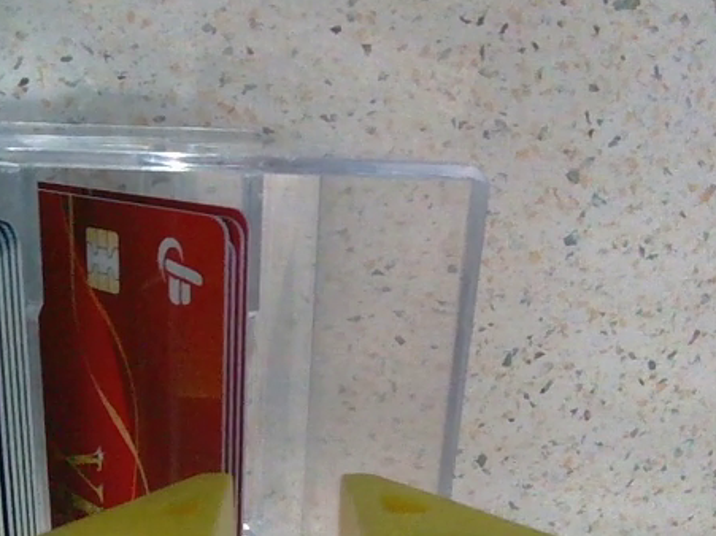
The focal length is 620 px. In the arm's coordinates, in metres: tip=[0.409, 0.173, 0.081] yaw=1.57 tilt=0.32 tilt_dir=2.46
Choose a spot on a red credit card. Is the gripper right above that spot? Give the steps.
Red credit card: pixel (138, 273)
Going straight down, the gripper lands at: (229, 354)
Gap right in the image ≈ -0.019 m
Gap up in the image ≈ 0.033 m
Image right, in the arm's axes = (cos(yaw), sin(yaw)) = (cos(1.57), sin(1.57)) = (0.001, 1.000)
Image up, in the arm's axes = (-sin(yaw), cos(yaw)) = (-1.000, 0.001)
Move = gap right × image right + gap up × image up = -0.019 × (0.001, 1.000) + 0.033 × (-1.000, 0.001) = (-0.033, -0.019) m
Goal = tip + move = (0.409, 0.173) + (-0.033, -0.019) = (0.376, 0.154) m
Distance to move = √((-0.033)² + (-0.019)²) = 0.038 m
Lined up (within 0.02 m)? 0.038 ≥ 0.02, so no
